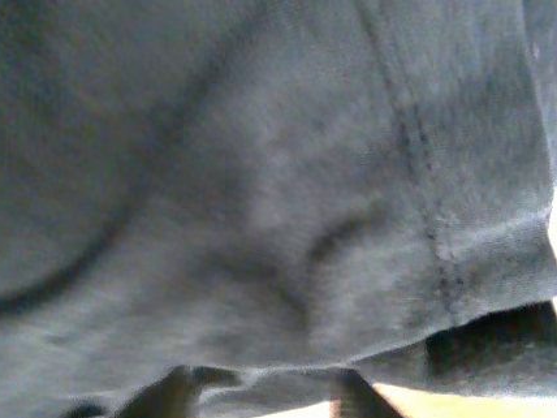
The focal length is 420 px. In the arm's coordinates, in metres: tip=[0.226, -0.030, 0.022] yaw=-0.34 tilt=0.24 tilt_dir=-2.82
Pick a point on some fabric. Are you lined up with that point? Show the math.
Fabric: at (224, 186)
Going straight down, the gripper lands at: (282, 304)
Error right in the picture ≈ -0.016 m
Error up in the picture ≈ 0.033 m
Picture right, in the arm's axes = (cos(yaw), sin(yaw)) = (cos(-0.34), sin(-0.34)) = (0.943, -0.333)
Picture up, in the arm's axes = (-sin(yaw), cos(yaw)) = (0.333, 0.943)
Move = error right × picture right + error up × picture up = -0.016 × (0.943, -0.333) + 0.033 × (0.333, 0.943) = (-0.004, 0.036) m
Target = tip + move = (0.226, -0.030) + (-0.004, 0.036) = (0.222, 0.006) m
Length of the move = √((-0.004)² + 0.036²) = 0.036 m
Lined up (within 0.02 m)? 0.036 ≥ 0.02, so no
